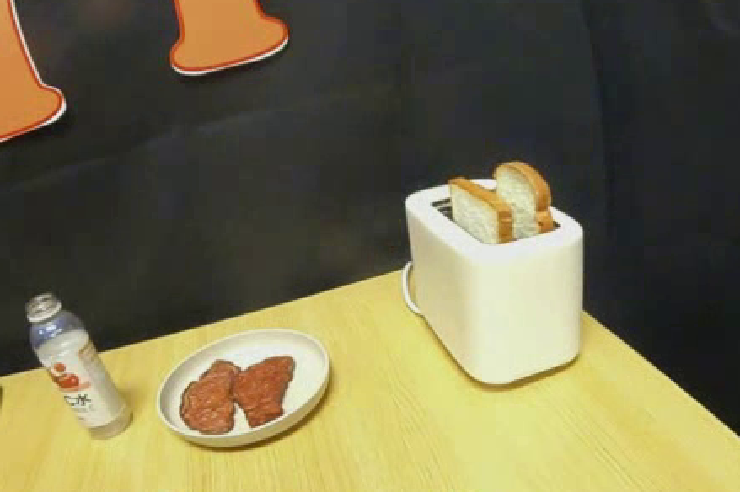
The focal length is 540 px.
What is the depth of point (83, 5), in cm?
60.0
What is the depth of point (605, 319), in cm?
87.7
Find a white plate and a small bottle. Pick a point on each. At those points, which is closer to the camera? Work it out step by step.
White plate: pixel (273, 341), depth: about 65.8 cm
Small bottle: pixel (64, 349), depth: about 53.1 cm
Compare the depths: 53.1 < 65.8
Closer: small bottle
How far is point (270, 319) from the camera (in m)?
0.768
